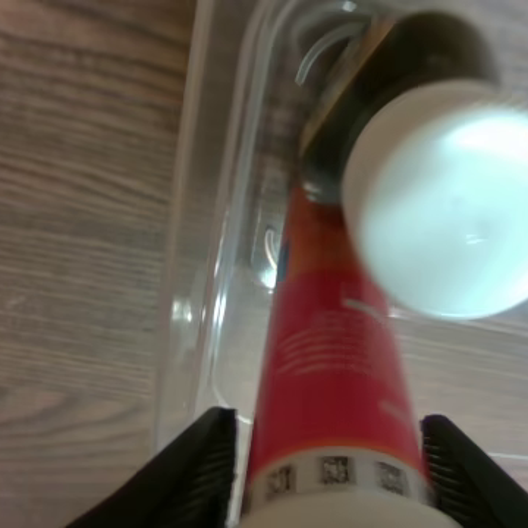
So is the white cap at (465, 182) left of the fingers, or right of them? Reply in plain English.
Right for the white cap at (465, 182).

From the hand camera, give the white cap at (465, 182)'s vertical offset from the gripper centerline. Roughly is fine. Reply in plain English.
Around 6 cm up, I think.

